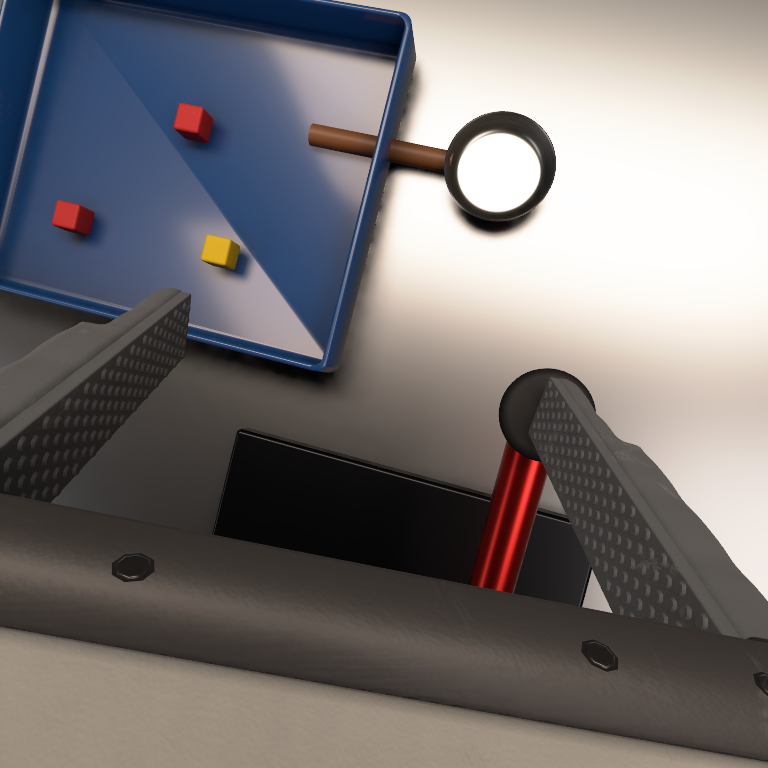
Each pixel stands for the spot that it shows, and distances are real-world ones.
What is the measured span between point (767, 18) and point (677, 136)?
0.087 metres

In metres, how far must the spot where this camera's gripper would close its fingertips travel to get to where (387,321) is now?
0.180

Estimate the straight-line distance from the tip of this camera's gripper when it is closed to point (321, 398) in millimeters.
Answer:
186

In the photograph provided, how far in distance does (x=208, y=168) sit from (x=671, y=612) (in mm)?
385

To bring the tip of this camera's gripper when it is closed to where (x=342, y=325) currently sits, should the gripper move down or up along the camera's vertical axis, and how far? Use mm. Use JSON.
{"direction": "up", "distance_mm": 30}

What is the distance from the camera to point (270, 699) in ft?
0.186

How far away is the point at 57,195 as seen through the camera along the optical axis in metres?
0.412

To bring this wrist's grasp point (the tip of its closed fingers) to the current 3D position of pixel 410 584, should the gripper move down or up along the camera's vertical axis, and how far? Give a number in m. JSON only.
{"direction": "down", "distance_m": 0.033}

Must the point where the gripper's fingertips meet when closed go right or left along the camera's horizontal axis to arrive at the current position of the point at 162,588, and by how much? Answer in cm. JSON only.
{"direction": "left", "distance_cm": 2.0}

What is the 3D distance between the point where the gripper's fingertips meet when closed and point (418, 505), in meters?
0.181

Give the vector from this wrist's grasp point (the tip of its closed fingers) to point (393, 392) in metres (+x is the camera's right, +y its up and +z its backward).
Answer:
(0.012, -0.012, -0.176)

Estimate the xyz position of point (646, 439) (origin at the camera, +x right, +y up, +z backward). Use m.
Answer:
(0.164, -0.035, -0.363)

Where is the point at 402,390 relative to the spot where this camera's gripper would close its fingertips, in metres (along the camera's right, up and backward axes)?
(0.018, -0.011, -0.175)

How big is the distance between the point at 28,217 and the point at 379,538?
335 mm

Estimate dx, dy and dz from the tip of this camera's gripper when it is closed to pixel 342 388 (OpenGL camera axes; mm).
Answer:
(-22, -9, -180)

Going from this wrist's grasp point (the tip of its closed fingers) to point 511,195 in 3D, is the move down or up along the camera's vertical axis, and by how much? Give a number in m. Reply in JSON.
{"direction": "up", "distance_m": 0.113}

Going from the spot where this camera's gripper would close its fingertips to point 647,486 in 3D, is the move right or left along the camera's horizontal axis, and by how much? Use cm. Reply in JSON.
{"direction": "right", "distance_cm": 7.1}

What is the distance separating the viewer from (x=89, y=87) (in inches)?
16.12

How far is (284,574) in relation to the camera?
0.240 ft

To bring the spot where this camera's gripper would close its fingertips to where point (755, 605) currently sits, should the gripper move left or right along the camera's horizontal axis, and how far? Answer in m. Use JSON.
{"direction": "right", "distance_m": 0.076}
